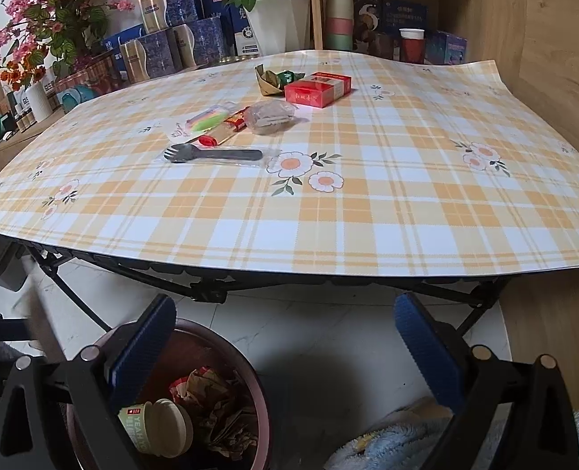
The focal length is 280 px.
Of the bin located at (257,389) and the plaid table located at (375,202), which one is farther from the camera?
The bin
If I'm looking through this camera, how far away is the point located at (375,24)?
600 mm
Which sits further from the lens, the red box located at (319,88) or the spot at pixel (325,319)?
The spot at pixel (325,319)
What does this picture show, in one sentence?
A gripper is in front of a checked table with a few small items scattered on it, with a trash bin on the floor below.
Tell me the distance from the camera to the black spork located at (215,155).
248 mm
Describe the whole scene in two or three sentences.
A table with a checked, flower-patterned top holds a dark fork-like utensil, some wrappers and a red box. Below its edge, a round bin with trash in it sits on a tiled floor, and the gripper's two fingers reach in from the bottom. Flowers, boxes and a red cup can be seen in the background.
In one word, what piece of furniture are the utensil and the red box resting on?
Table
